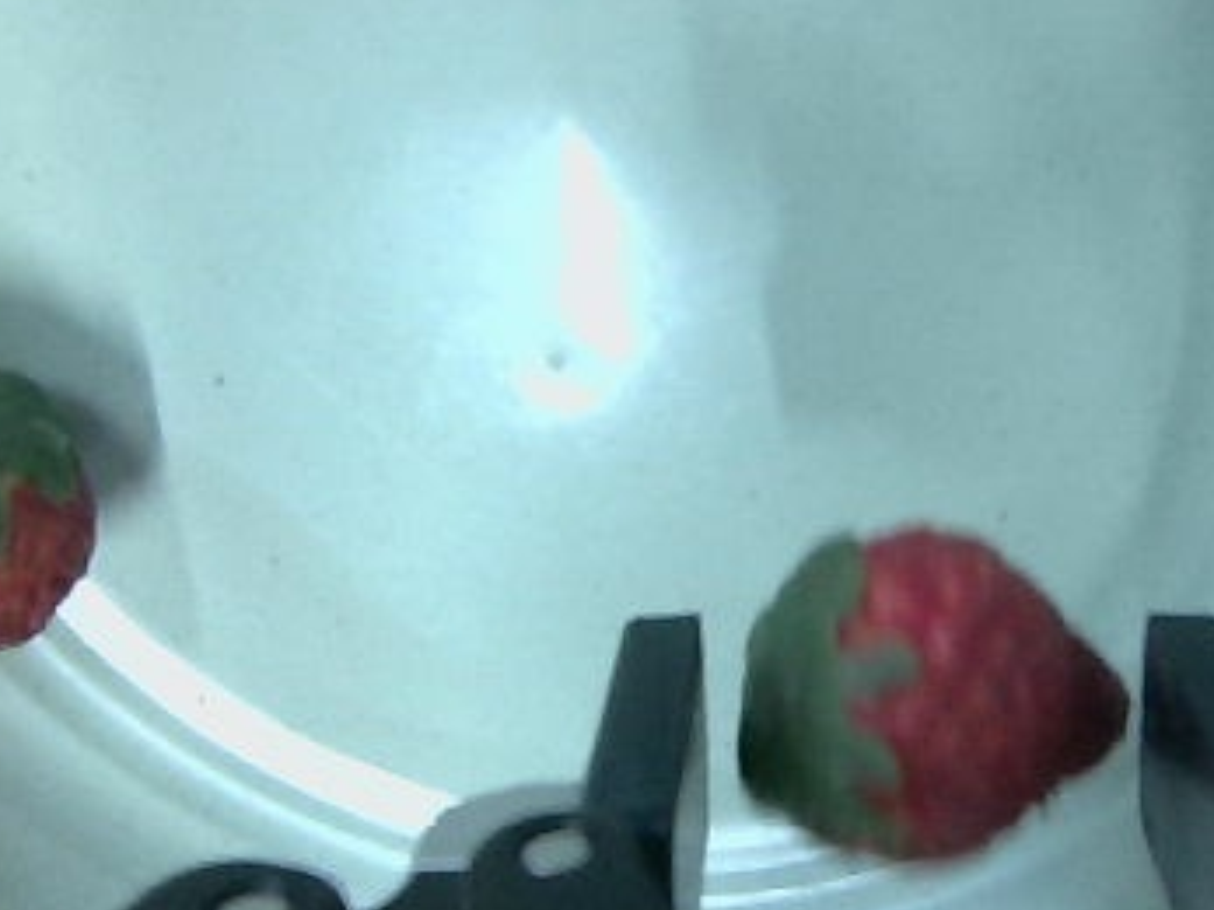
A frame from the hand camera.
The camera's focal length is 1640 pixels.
> To grasp the strawberry seen at (928, 698), what opening width is needed? (in inches)
1.1 inches.
> For this photo, is the plate seen at (617, 43) or the strawberry seen at (928, 698) closer to the camera?
(a) the strawberry
(b) the plate
a
